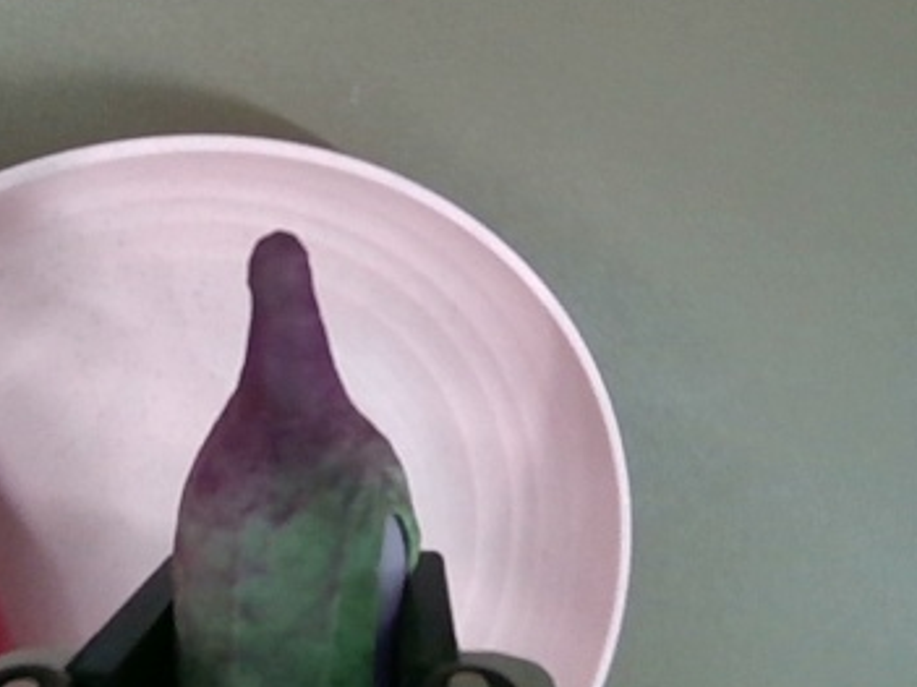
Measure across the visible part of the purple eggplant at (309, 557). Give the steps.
Physical span ≈ 3.2 cm
Edge pixels: (176, 555), (414, 559)
Span in the image = √((414 - 176)² + (559 - 555)²) = 238 px
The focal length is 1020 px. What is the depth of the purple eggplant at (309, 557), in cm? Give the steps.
Distance = focal length · physical span / span in the image = 1020 · 3.2 / 238 = 13.7 cm
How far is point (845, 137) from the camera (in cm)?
27.3
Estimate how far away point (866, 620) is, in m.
0.312
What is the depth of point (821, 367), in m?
0.286
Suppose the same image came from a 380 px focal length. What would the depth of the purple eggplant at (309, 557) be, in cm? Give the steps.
Distance = focal length · physical span / span in the image = 380 · 3.2 / 238 = 5.1 cm
